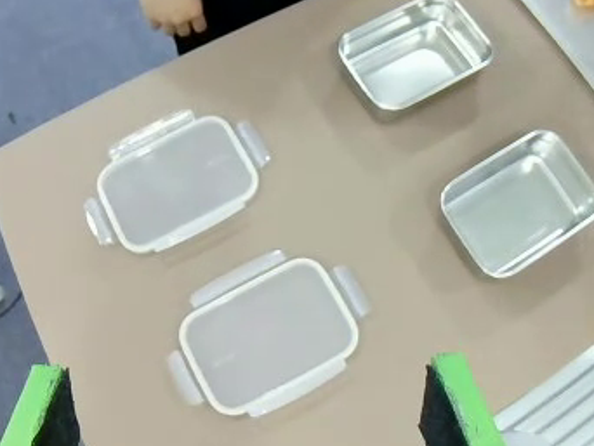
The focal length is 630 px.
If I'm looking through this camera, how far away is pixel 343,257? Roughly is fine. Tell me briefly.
Depth: 75 cm.

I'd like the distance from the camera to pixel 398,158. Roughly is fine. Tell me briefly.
Estimated at 79 cm.

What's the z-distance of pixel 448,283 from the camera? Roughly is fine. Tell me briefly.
Its depth is about 74 cm.

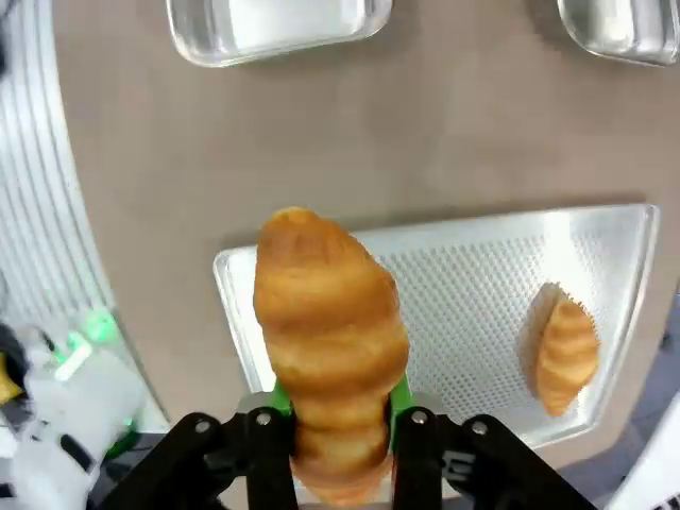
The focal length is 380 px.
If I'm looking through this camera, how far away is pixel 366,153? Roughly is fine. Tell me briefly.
Depth: 27 cm.

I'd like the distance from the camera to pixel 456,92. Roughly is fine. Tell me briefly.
Estimated at 25 cm.

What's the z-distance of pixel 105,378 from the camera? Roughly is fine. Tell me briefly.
Its depth is about 46 cm.

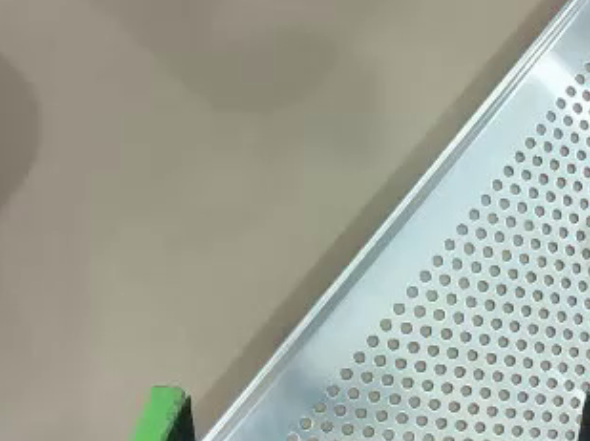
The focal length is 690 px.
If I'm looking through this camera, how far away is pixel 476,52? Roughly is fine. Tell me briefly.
Depth: 28 cm.

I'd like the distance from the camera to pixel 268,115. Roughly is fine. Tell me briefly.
Estimated at 27 cm.

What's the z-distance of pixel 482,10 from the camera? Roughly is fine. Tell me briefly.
Its depth is about 28 cm.

